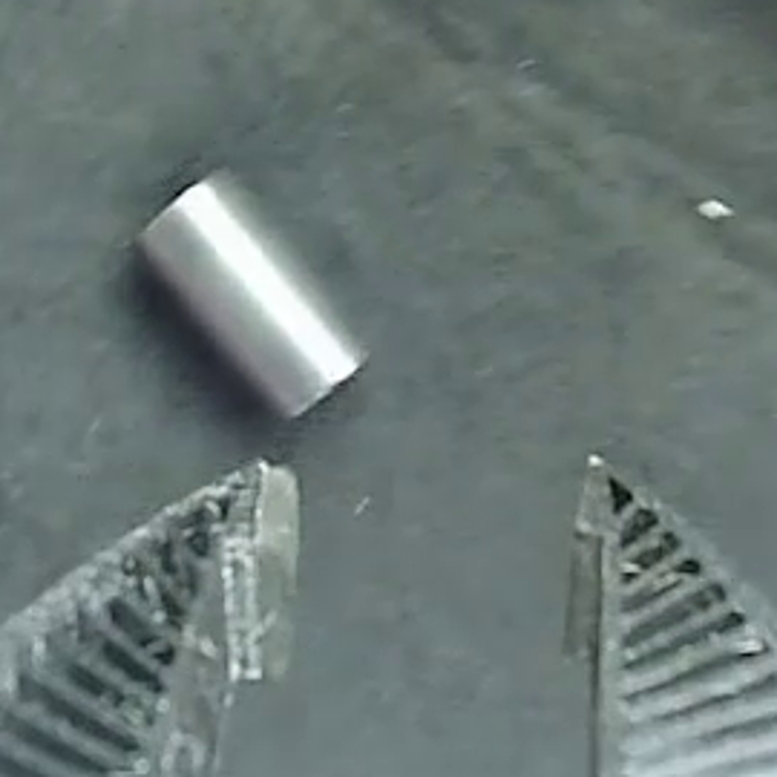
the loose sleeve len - 36 mm
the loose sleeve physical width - 18 mm
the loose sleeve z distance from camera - 191 mm
